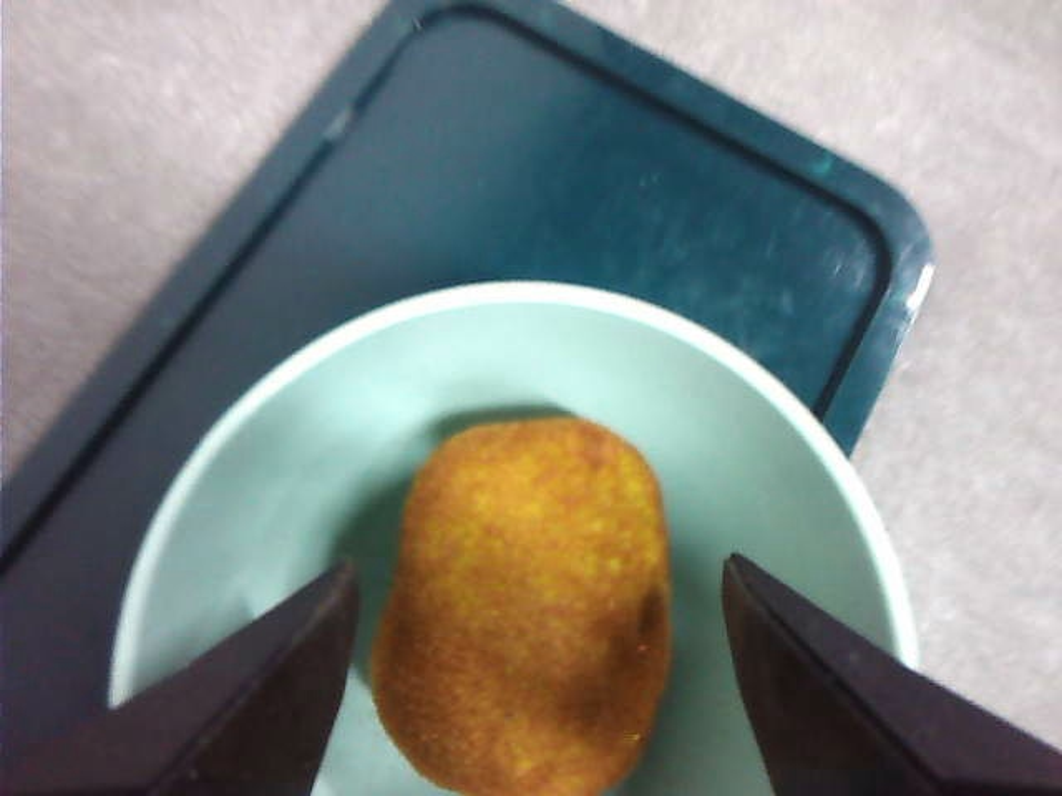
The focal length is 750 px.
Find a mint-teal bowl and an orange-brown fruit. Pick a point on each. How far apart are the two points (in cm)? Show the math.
Mint-teal bowl: at (764, 417), depth ≈ 13.2 cm
Orange-brown fruit: at (528, 599), depth ≈ 12.8 cm
Difference in the image plane ≈ 5.2 cm
Depth difference = 13.2 - 12.8 = 0.4 cm
Distance = √(difference in the image plane² + depth difference²) = √(5.2² + 0.4²) = 5.2 cm
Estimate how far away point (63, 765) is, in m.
0.07
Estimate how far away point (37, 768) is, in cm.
7.0
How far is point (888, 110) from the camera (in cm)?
21.9
